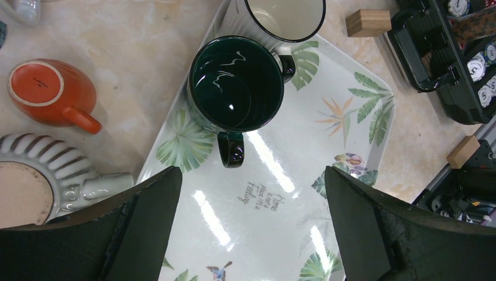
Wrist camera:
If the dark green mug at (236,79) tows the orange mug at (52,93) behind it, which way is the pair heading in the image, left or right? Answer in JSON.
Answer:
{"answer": "right"}
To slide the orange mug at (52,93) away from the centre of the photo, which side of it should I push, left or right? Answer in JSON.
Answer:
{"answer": "right"}
